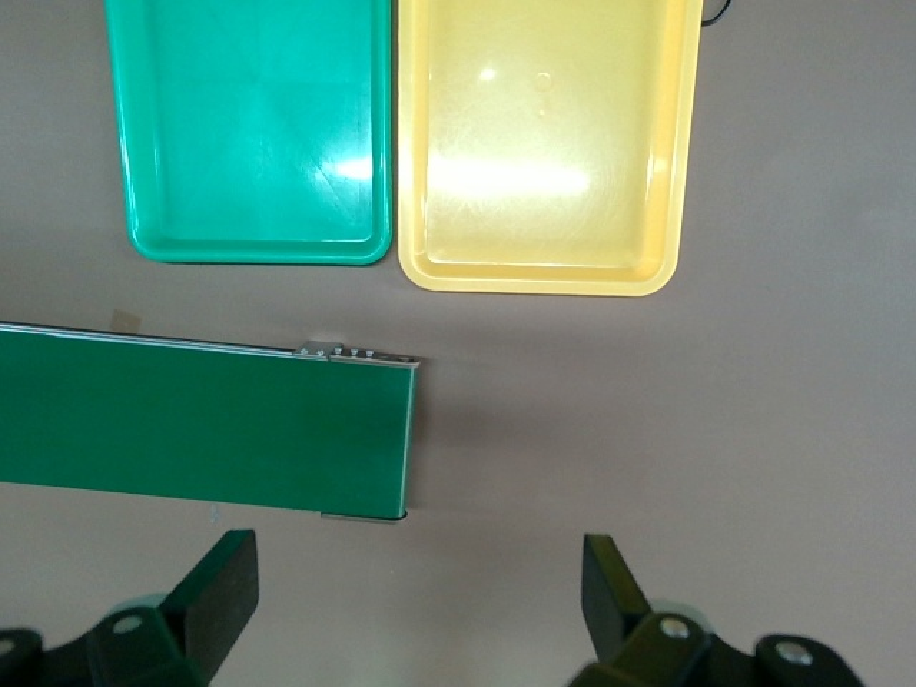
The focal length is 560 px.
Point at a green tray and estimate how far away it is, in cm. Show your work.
Location: (252, 103)
Edges: (120, 132), (390, 132)
Apparent span = 390 − 120 = 270 px
True span ≈ 24.9 cm
Distance = focal length × true span ÷ apparent span = 560 × 24.9 ÷ 270 = 51.6 cm
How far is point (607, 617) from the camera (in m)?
0.12
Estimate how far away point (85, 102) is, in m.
0.53
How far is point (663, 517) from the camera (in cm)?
60.3
